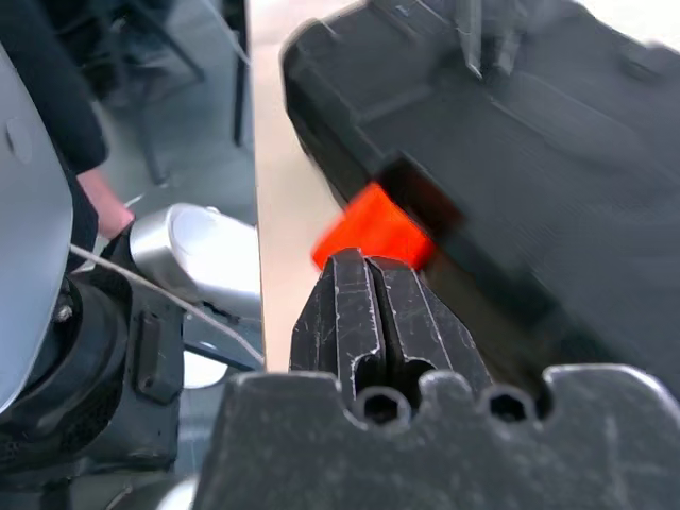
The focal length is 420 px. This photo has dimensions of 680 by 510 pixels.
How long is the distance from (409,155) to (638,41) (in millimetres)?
113

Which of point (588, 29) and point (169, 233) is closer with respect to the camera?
point (588, 29)

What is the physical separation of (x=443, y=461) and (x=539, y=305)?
9.4cm

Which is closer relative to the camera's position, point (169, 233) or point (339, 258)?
point (339, 258)

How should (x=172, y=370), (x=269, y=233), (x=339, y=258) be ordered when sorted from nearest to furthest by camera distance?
(x=339, y=258), (x=269, y=233), (x=172, y=370)

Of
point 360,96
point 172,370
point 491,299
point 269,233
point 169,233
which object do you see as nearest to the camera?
point 491,299

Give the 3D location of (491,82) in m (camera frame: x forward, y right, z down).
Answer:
(0.163, 0.060, -0.068)

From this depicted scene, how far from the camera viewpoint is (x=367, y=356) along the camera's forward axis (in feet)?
0.202

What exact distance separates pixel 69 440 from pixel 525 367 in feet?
0.840

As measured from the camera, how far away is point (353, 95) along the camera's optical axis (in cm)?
17.1

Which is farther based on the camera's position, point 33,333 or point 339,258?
point 33,333

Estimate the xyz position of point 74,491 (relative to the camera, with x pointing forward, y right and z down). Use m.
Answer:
(0.256, -0.162, 0.144)

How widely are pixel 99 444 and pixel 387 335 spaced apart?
25.4cm

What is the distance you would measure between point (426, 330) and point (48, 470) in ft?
0.929

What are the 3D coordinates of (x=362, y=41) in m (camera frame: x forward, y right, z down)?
(0.190, 0.011, -0.098)

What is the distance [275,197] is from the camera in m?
0.227

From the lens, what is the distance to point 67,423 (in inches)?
9.66

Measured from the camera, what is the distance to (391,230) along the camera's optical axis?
0.143 m

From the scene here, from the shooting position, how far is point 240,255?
0.411 m

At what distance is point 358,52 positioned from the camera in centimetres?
18.6

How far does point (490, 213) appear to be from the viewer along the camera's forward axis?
13.7 cm

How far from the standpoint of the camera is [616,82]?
0.160 metres

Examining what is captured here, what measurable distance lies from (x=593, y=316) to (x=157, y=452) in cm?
27.1
